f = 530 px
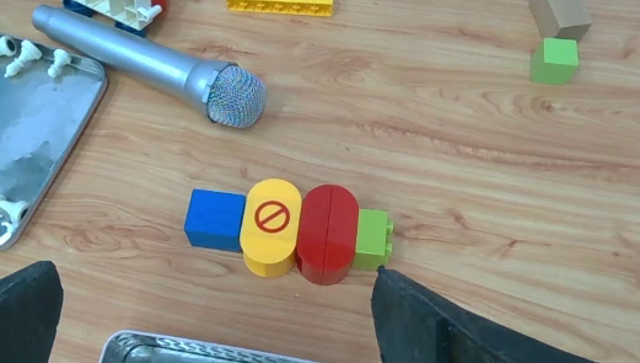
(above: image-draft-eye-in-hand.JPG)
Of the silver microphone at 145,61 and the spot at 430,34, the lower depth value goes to the silver microphone at 145,61.
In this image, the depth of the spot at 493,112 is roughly 44.3 cm.
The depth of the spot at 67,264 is 36.7 cm.
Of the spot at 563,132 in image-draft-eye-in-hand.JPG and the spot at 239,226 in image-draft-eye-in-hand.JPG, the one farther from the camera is the spot at 563,132 in image-draft-eye-in-hand.JPG.
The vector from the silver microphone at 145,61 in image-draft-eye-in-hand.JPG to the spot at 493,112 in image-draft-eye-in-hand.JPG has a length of 27.9 cm.
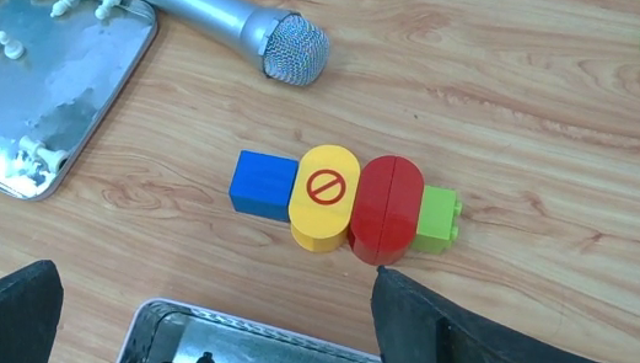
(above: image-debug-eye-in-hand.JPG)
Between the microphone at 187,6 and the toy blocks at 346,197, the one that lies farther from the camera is the microphone.
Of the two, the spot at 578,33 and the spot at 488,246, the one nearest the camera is the spot at 488,246.
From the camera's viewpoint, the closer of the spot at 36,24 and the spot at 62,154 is the spot at 62,154.
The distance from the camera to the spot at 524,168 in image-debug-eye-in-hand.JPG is 37.1 cm.
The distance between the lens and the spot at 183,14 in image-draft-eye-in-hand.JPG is 48.3 cm.
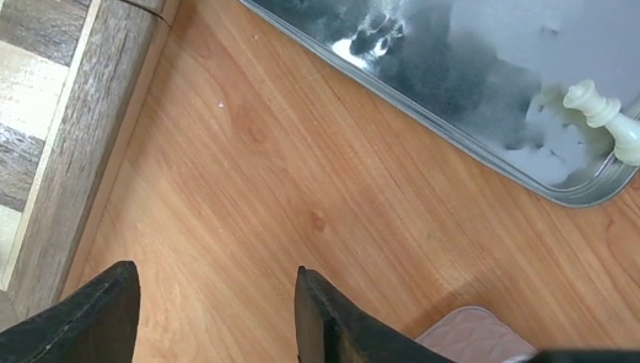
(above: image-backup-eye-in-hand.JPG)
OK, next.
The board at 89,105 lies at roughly 18.7 cm from the camera.
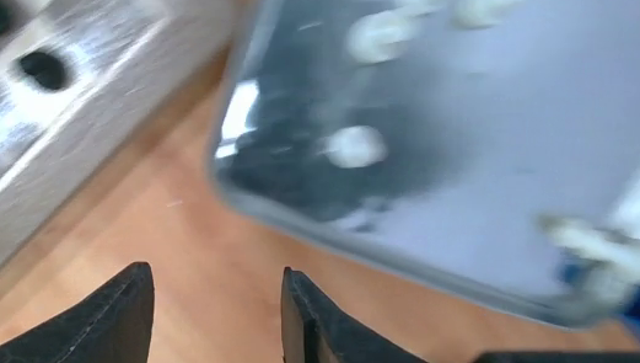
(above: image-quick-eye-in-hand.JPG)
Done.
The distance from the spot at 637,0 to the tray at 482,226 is 10.4 cm.
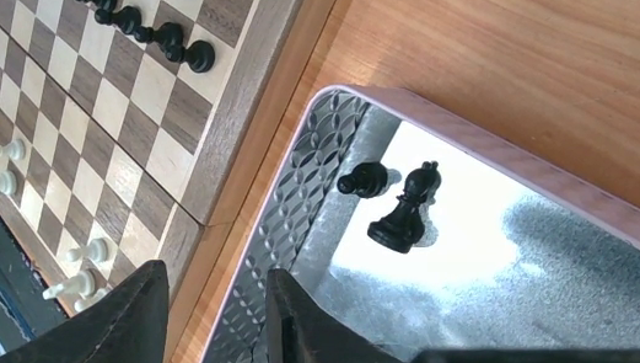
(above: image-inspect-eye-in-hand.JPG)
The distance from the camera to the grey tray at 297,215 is 24.4 cm.
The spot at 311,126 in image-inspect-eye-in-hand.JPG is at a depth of 21.0 cm.
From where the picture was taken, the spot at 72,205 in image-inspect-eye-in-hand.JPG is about 34.2 cm away.
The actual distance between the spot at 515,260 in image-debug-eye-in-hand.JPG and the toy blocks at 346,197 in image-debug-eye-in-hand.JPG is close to 11.3 cm.
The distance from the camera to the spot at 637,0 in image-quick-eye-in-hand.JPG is 23.0 cm.
